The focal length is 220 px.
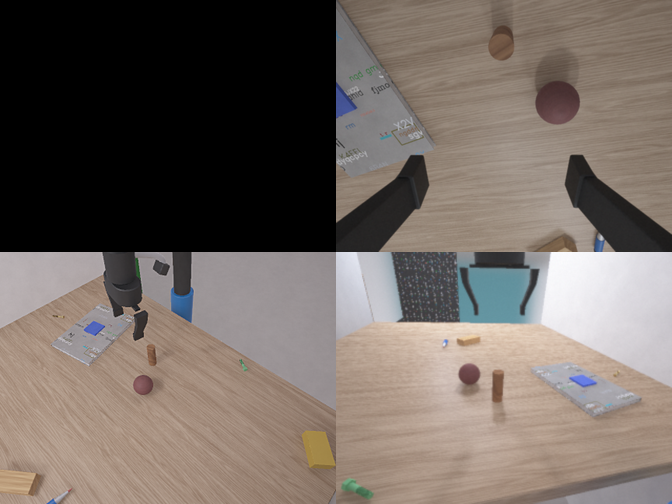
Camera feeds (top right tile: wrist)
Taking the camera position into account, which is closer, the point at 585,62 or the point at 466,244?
the point at 585,62

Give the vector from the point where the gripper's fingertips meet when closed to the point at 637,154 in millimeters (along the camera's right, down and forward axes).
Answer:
(226, 19, 220)

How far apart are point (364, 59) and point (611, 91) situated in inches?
13.07

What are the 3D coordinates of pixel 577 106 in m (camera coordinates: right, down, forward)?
(0.090, -0.023, 0.267)

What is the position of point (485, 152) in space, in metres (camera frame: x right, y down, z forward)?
(-0.030, 0.044, 0.364)

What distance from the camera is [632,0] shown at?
25.0 cm

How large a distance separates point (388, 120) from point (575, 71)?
0.277 metres

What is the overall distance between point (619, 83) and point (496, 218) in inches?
13.38

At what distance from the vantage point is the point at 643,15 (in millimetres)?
257

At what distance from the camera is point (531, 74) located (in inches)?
11.66

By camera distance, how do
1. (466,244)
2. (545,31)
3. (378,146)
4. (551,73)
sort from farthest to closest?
1. (466,244)
2. (378,146)
3. (551,73)
4. (545,31)

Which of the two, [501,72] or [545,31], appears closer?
[545,31]

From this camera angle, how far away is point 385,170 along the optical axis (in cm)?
38.8

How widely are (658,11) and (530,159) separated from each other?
0.261m

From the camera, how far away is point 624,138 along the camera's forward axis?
1.132 ft

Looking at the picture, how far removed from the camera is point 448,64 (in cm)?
29.1

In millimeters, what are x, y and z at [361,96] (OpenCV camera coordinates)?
(-200, -41, 304)

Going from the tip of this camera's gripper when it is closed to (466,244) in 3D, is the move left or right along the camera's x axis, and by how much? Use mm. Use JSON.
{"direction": "left", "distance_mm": 80}

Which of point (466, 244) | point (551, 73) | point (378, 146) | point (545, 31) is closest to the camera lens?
point (545, 31)

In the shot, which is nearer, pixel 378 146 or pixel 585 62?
pixel 585 62

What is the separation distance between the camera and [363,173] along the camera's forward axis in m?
0.376

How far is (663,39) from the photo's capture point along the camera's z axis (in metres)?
0.270

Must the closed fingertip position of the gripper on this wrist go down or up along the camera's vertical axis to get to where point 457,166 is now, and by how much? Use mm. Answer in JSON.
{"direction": "down", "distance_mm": 41}

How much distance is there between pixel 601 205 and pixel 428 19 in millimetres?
269

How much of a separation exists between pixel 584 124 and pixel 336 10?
35.1cm

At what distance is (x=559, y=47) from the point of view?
0.912ft

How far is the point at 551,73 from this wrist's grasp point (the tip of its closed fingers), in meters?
0.196
